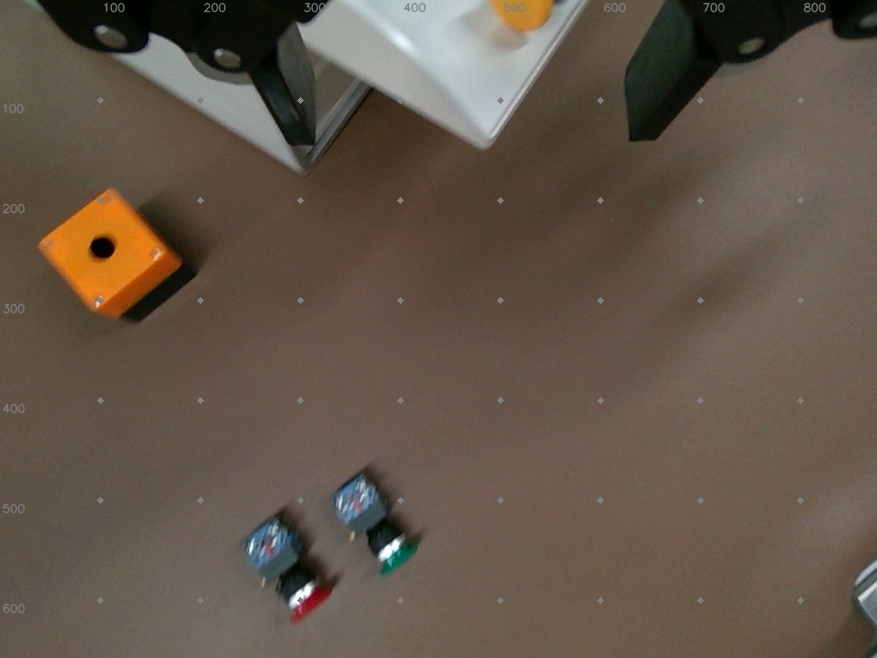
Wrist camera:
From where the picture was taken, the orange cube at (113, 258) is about 43.0 centimeters away.
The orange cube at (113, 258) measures 7.9 centimeters across.
